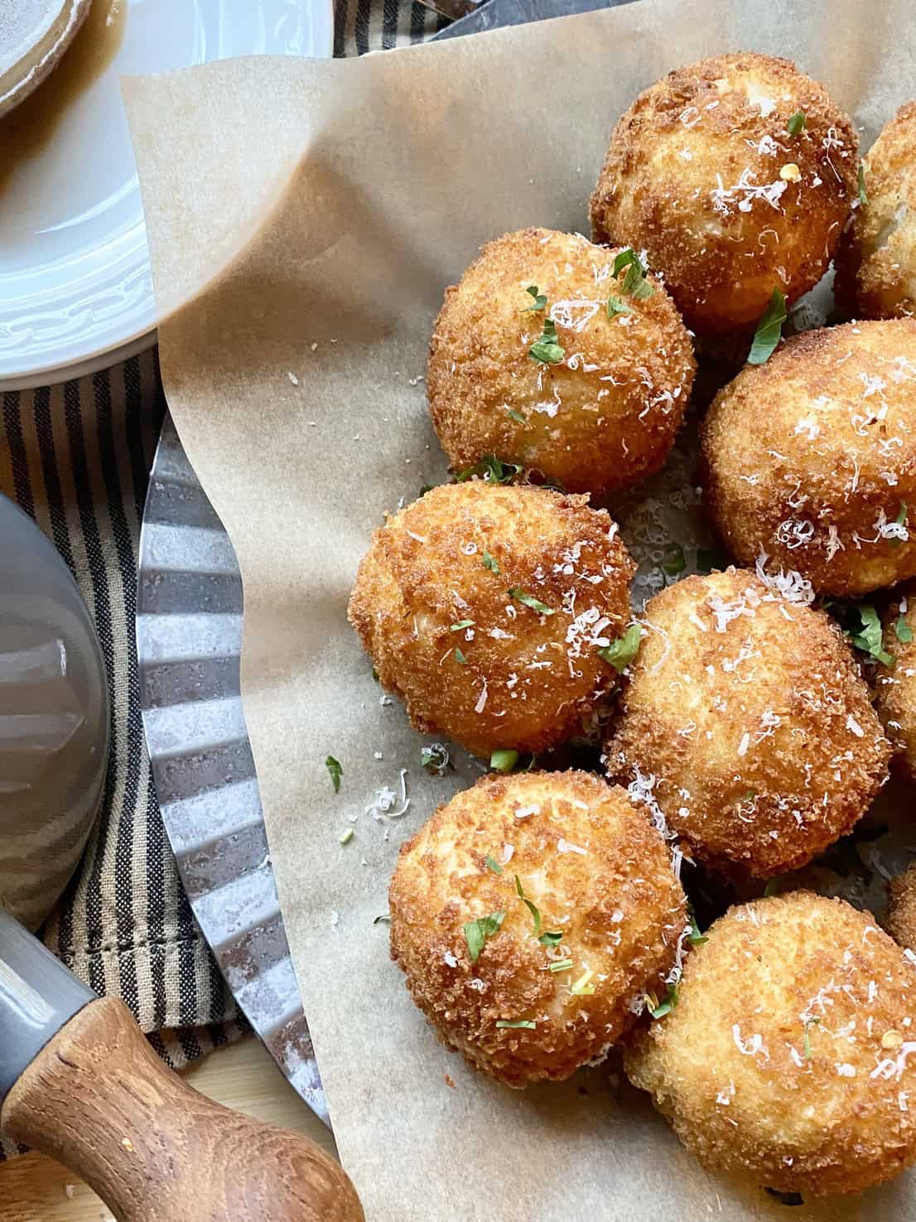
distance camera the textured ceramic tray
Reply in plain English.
Around 13.5 inches.
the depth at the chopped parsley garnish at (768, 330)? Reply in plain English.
The depth is 13.5 inches.
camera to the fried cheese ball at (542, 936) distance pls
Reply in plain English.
Estimated at 12.1 inches.
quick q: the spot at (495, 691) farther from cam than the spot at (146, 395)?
No.
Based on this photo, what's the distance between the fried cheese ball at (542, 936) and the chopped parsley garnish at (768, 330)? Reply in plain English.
About 4.5 inches, straight-line.
